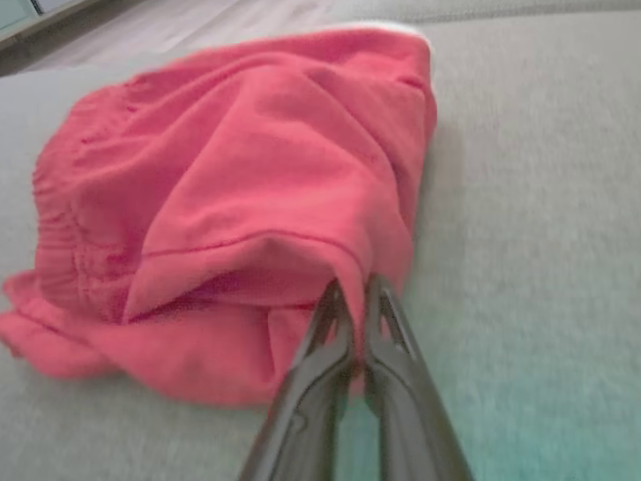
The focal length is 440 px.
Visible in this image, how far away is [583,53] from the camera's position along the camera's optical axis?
0.245 meters

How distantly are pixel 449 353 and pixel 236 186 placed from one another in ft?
0.261

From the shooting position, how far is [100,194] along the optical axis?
0.463ft

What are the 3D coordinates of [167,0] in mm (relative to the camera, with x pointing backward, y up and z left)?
(-2620, 1397, 883)

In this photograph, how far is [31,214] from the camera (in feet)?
0.771

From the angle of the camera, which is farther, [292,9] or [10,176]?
[292,9]

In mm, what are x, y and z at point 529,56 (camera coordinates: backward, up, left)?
(-252, 109, -124)

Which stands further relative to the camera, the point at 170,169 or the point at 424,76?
the point at 424,76

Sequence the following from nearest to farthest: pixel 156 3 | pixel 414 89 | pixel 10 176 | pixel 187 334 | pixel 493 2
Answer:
pixel 187 334 < pixel 414 89 < pixel 10 176 < pixel 493 2 < pixel 156 3

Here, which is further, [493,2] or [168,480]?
[493,2]

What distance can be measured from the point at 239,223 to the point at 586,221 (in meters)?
0.123

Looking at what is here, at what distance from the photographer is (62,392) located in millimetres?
156

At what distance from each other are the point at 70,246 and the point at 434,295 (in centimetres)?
12.0

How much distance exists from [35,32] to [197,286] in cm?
295.2

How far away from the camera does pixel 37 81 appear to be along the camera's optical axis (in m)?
0.446

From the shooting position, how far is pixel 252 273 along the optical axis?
120 mm

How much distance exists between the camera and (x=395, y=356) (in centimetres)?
7.6

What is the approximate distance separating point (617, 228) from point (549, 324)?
0.049 meters

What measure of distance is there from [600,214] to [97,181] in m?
0.172

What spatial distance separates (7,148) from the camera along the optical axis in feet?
1.017

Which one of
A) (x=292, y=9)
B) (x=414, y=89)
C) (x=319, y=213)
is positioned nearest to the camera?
(x=319, y=213)

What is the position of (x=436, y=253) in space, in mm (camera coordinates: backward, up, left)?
(-155, -5, -42)

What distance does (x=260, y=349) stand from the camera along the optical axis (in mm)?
127
